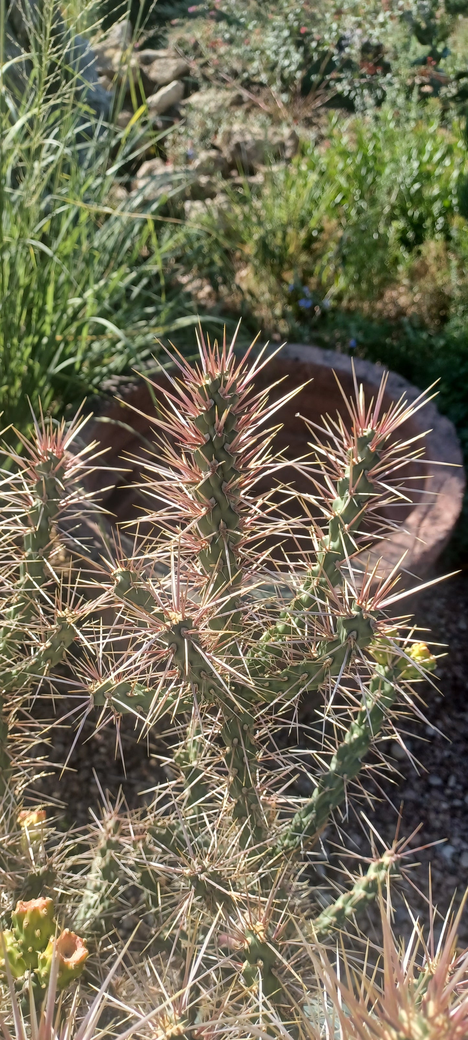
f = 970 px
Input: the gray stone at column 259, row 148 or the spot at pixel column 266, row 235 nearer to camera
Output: Pretty sure it's the spot at pixel column 266, row 235.
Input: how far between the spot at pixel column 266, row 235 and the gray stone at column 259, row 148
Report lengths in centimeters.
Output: Just about 81.4 centimeters.
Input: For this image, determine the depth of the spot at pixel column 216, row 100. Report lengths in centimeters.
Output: Estimated at 306.8 centimeters.
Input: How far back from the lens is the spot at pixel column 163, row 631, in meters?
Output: Around 0.942 meters.
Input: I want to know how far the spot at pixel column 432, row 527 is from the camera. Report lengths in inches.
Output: 59.1 inches.
